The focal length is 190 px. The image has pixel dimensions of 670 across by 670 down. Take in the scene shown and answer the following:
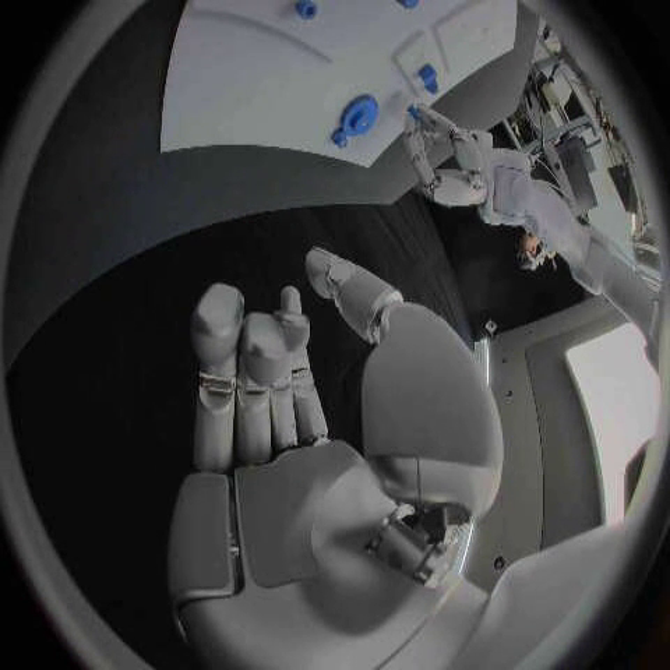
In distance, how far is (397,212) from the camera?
5.608ft

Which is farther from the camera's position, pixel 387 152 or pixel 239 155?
pixel 387 152

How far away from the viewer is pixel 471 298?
8.946 ft

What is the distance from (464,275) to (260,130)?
11.451 feet

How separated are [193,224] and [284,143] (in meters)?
0.159

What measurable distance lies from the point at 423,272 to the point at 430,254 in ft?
1.504

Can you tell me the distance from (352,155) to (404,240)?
1.641m

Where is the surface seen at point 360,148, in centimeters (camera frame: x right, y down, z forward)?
(5.8, -27.9, 28.4)

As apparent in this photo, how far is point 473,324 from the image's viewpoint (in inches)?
107.83

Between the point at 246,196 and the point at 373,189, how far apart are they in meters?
0.409

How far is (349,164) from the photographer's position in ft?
1.055

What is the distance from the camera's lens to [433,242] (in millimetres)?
2303

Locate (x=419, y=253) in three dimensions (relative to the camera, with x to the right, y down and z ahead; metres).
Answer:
(1.010, -0.725, 1.898)

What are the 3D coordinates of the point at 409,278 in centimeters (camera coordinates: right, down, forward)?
(75.6, -41.9, 165.1)

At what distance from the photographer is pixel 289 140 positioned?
0.194 metres

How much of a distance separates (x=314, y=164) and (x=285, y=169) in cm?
5.7

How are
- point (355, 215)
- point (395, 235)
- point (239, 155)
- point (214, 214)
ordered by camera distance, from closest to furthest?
1. point (239, 155)
2. point (214, 214)
3. point (355, 215)
4. point (395, 235)

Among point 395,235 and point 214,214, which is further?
point 395,235

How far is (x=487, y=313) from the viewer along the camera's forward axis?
2.668m

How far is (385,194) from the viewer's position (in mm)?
595

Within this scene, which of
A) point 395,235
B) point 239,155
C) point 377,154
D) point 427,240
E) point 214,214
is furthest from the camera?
point 427,240

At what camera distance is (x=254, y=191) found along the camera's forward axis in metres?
0.249

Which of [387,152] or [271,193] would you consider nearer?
[271,193]
